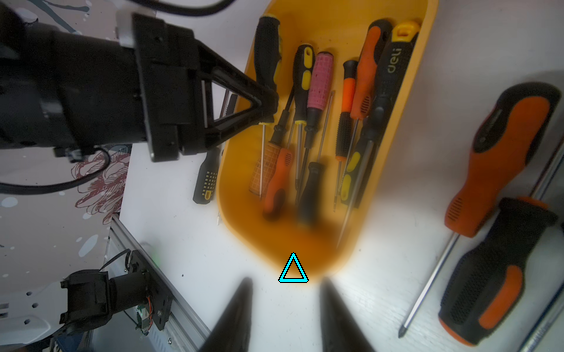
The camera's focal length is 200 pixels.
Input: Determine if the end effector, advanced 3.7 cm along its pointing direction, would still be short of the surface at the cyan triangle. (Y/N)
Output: Y.
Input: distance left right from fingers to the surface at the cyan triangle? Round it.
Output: Right: 1 cm.
